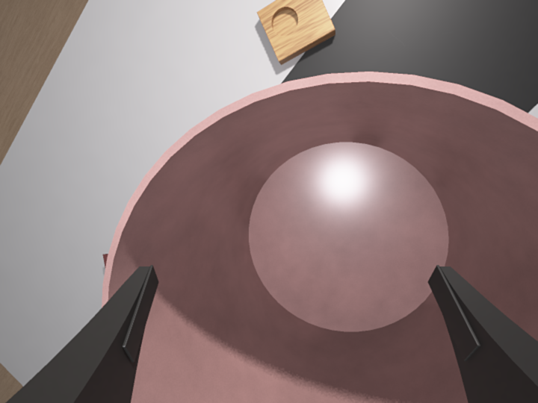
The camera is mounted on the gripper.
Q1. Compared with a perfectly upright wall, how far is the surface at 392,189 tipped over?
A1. ~90 degrees.

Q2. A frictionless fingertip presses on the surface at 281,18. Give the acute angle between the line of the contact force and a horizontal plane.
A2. ~89 degrees.

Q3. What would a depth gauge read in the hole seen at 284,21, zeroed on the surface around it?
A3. ~0.007 m.

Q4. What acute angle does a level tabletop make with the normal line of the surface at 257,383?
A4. ~4 degrees.

